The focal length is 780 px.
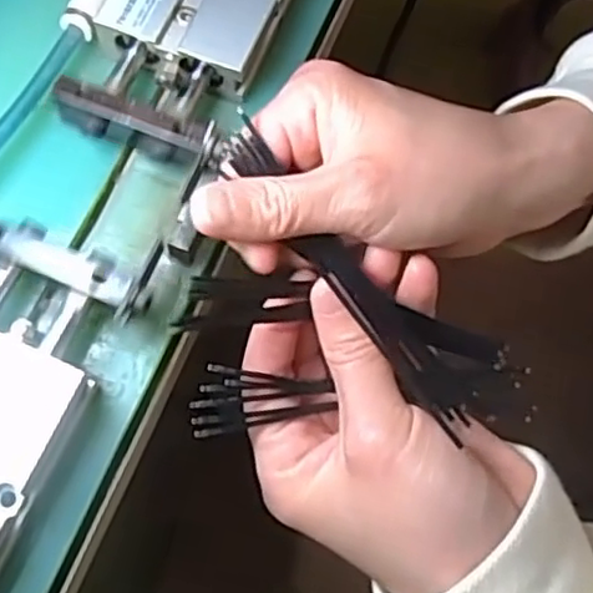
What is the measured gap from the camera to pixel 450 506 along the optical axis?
0.229 m

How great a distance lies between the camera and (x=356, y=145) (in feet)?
0.755

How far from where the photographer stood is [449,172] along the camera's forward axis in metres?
0.227

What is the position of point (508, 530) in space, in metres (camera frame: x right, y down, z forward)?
(0.059, 0.064, 0.234)

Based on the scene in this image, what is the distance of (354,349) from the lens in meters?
0.243

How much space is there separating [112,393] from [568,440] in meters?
0.378

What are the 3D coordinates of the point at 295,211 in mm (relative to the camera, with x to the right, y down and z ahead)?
(0, -25, 223)

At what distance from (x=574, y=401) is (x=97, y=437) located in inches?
15.19

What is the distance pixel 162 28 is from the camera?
9.83 inches

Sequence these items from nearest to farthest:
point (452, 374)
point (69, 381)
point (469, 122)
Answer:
1. point (69, 381)
2. point (469, 122)
3. point (452, 374)

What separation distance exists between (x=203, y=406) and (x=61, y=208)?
0.079 metres

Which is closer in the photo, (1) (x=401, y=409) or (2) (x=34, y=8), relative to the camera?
(1) (x=401, y=409)

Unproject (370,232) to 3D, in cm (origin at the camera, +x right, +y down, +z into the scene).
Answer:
(2.2, -2.0, 23.1)

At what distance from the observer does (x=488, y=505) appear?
0.763 feet

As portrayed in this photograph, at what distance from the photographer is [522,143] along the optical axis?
0.785ft

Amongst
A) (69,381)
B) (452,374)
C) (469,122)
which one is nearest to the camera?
(69,381)

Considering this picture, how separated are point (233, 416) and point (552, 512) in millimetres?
97

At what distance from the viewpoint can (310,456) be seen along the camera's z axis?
251mm

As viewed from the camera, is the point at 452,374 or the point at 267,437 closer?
the point at 267,437

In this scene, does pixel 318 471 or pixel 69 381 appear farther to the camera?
pixel 318 471

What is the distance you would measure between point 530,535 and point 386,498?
4.1 centimetres

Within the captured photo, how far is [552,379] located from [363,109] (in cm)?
36.1

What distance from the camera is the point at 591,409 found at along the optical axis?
1.751ft
